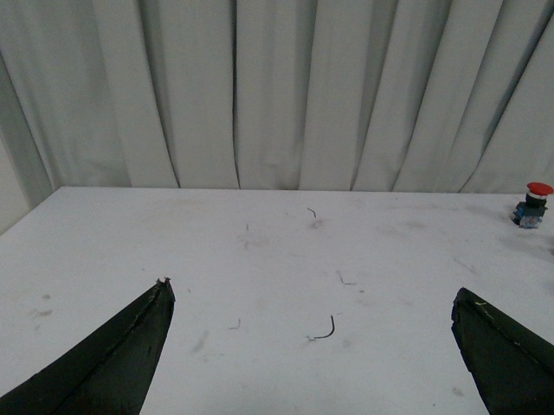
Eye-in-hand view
nearest to cam (the point at (468, 240)|the point at (390, 284)): the point at (390, 284)
measured distance the point at (138, 169) to the point at (390, 284): 49.9 cm
distance from camera to the point at (434, 194): 70.5 cm
the point at (247, 47) range from camera: 53.3 cm
further back: the point at (190, 342) or the point at (483, 162): the point at (483, 162)
the point at (138, 169) distance from lens: 66.6 cm
